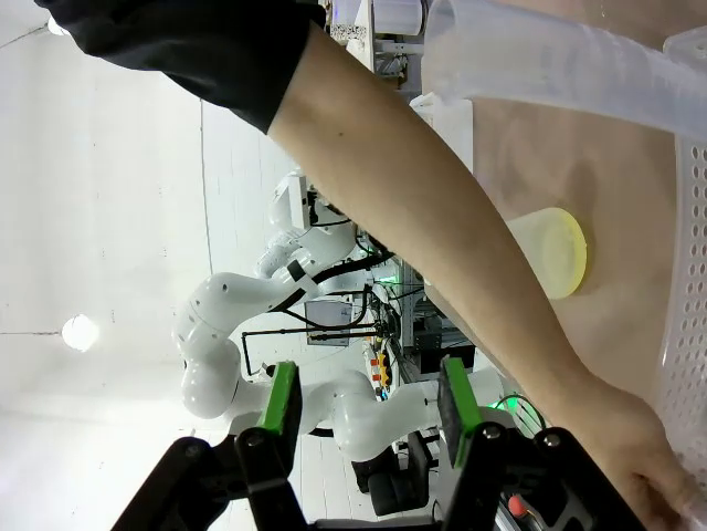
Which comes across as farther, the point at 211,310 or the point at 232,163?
the point at 232,163

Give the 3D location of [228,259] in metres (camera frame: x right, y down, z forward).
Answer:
(-1.429, -0.122, 4.274)

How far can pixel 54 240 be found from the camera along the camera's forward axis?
3.688 m

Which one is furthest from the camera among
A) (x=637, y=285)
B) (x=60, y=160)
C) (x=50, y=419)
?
(x=60, y=160)

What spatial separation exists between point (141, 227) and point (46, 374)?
2.287 meters

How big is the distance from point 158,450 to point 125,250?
2.209 meters

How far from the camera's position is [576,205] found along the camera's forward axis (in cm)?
38.9

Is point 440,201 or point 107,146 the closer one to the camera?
point 440,201

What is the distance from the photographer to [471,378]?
862 millimetres

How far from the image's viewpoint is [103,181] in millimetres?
3698

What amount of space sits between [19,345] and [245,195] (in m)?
3.602

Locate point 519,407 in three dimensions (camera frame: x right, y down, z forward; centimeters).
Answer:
(34.2, 28.8, 76.2)

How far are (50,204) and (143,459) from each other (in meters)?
2.980

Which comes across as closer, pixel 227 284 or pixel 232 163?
pixel 227 284

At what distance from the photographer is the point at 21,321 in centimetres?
368.5

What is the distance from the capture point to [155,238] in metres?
4.020

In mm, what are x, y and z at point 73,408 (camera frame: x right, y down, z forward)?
(-3018, 1469, 3318)

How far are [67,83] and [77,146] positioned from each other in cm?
77.3

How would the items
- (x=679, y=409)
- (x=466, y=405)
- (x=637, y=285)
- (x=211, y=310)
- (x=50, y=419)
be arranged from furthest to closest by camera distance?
(x=50, y=419) > (x=211, y=310) > (x=637, y=285) > (x=679, y=409) > (x=466, y=405)

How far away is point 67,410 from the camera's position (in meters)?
3.276

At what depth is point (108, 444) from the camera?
2.989 metres

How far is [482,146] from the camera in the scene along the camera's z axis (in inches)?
24.04

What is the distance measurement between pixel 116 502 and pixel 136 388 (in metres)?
1.687
